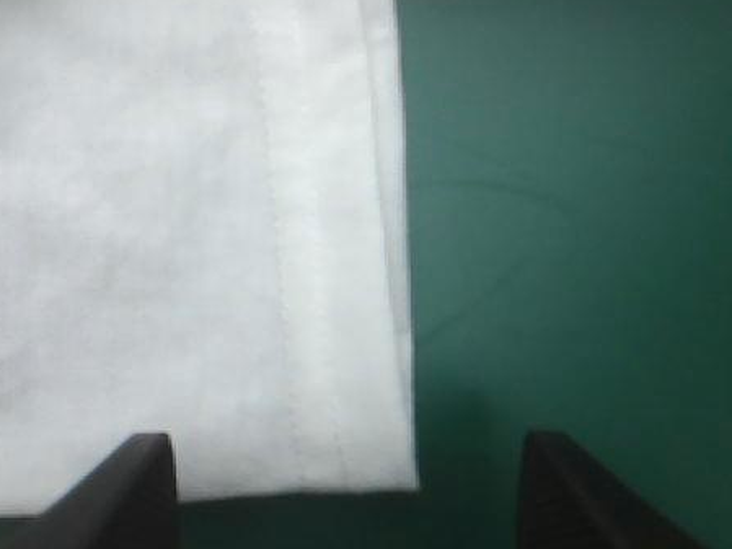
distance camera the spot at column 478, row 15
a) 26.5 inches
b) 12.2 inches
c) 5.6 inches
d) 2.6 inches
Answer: c
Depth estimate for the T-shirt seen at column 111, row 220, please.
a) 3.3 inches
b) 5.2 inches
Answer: b
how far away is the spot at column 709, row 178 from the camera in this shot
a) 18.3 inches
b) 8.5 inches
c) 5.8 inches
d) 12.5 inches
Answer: c
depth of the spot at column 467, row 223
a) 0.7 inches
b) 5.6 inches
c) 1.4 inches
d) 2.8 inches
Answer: b
